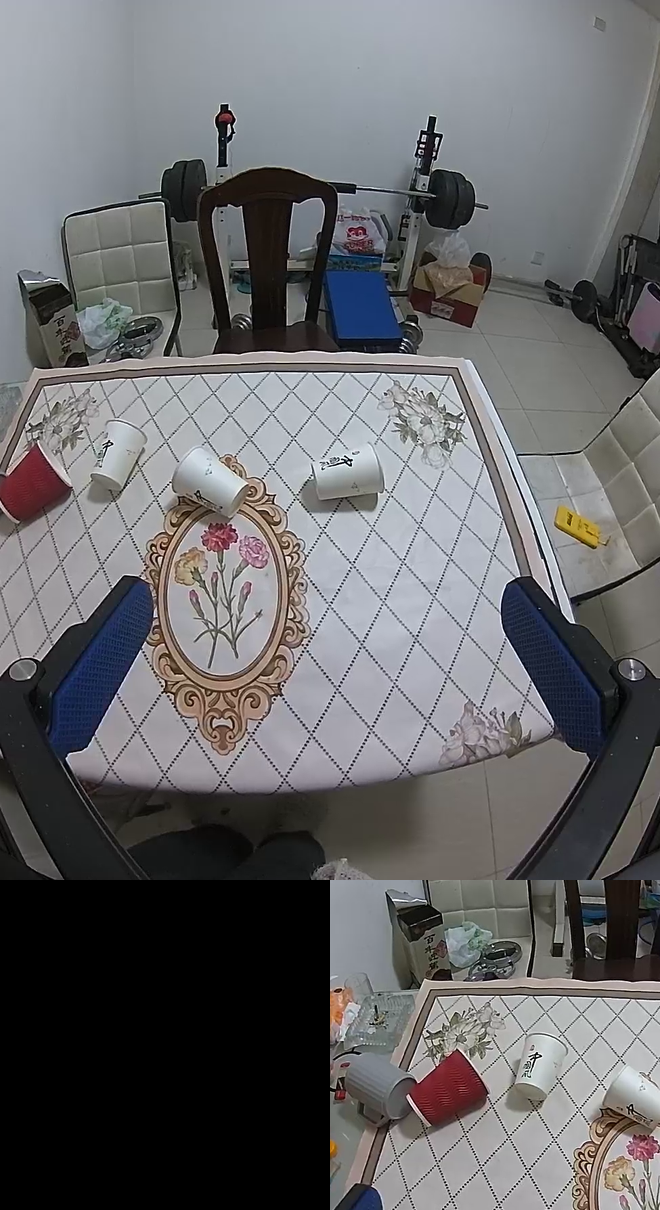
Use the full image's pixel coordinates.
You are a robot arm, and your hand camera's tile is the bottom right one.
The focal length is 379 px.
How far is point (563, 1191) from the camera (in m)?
0.508
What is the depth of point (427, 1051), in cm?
68.5
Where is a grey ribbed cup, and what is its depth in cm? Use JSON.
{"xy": [379, 1090], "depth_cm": 54.6}
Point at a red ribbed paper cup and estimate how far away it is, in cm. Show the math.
Location: (448, 1088)
Opposite edges: (416, 1114), (477, 1072)
Span in the image = sqrt((477 - 416)**2 + (1114 - 1072)**2) = 74 px
Actual span ~ 11.2 cm
Depth = focal length * actual span / span in the image = 379 * 11.2 / 74 = 57.4 cm
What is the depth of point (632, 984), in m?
0.756
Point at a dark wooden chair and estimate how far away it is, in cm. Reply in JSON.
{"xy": [621, 898], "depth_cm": 118.8}
